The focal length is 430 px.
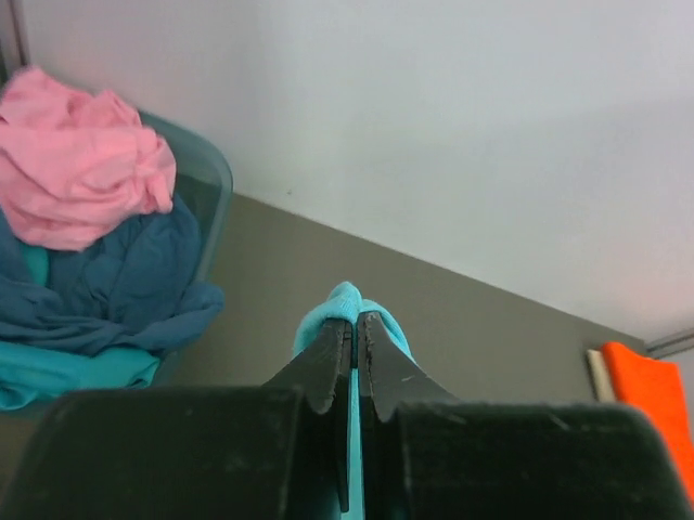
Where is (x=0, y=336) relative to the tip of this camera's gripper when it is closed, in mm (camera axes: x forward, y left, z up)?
(166, 266, -38)

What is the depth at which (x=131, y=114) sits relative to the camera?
49.9 cm

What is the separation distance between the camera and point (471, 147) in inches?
20.65

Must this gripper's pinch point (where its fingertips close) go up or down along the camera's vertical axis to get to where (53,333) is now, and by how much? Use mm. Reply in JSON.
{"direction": "down", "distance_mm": 40}

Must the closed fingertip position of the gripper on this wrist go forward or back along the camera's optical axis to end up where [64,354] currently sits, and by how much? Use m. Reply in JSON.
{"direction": "forward", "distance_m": 0.177}

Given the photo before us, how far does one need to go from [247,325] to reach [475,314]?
38.8 cm

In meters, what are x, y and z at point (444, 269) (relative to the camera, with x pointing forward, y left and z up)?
(0.740, -0.160, -0.015)

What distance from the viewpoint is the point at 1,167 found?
15.99 inches

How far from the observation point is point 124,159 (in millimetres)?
457

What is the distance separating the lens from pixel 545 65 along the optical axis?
42.9 centimetres

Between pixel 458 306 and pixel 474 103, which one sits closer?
pixel 474 103

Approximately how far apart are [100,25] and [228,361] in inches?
15.22

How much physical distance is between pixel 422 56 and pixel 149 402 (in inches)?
18.31

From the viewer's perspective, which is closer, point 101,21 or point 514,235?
point 101,21

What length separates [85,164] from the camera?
438 mm

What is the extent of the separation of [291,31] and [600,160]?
0.40 m

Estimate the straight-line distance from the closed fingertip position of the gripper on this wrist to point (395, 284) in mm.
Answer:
530

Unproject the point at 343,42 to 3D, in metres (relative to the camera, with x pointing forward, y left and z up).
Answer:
(0.428, 0.010, 0.222)

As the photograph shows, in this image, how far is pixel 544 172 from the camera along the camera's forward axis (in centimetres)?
54.8

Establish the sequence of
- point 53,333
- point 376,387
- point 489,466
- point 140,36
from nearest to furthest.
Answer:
point 489,466, point 376,387, point 53,333, point 140,36

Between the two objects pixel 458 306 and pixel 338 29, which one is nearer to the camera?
pixel 338 29

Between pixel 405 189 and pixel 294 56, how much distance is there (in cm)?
23.2

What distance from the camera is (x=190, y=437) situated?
32 millimetres

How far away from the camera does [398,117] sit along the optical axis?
49.8cm

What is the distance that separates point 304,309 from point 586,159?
0.41 meters

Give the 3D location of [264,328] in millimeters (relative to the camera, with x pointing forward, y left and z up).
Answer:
(541, 113, -87)

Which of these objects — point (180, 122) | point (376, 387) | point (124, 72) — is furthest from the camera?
point (180, 122)
